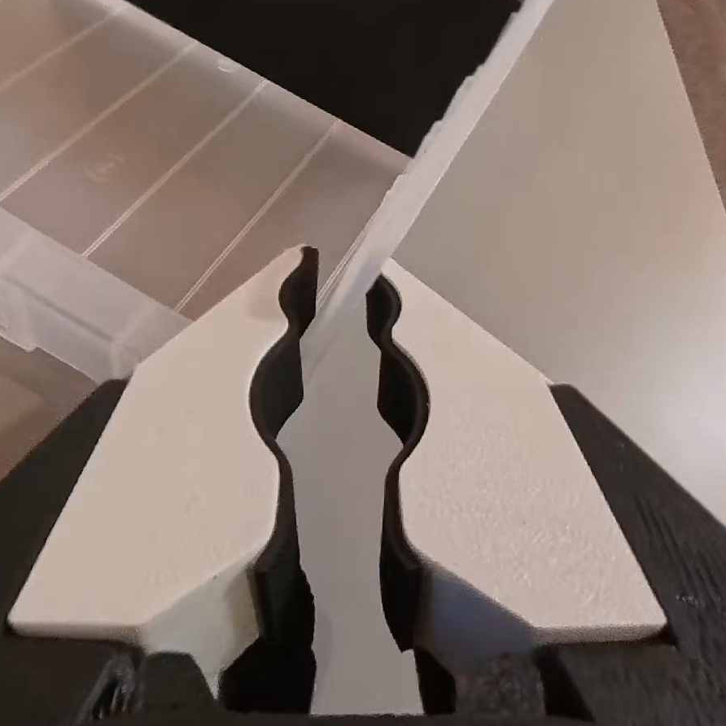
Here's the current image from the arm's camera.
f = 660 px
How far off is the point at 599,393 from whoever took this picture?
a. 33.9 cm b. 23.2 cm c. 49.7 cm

b

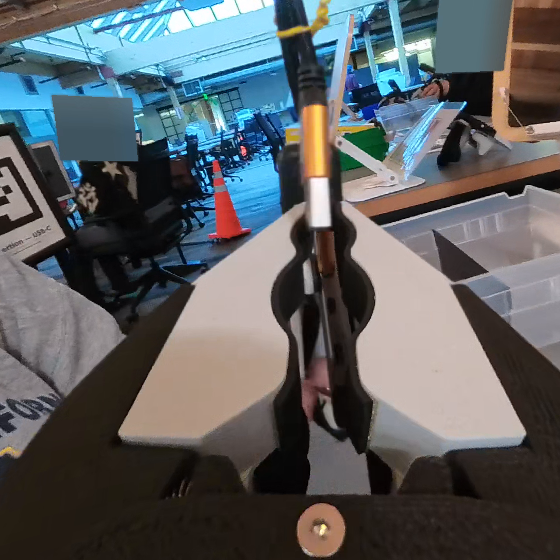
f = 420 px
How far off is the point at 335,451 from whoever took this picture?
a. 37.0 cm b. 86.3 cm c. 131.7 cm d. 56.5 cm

a

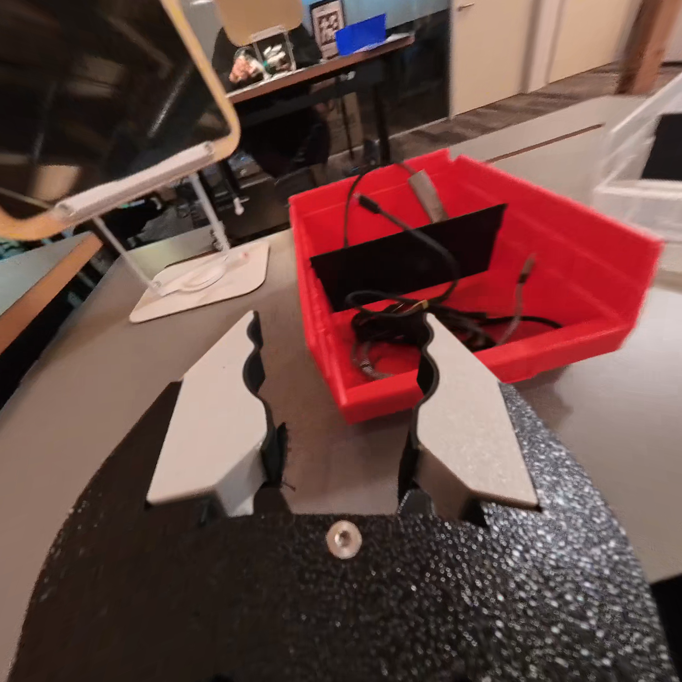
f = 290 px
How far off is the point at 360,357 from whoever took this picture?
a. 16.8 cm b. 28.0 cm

b

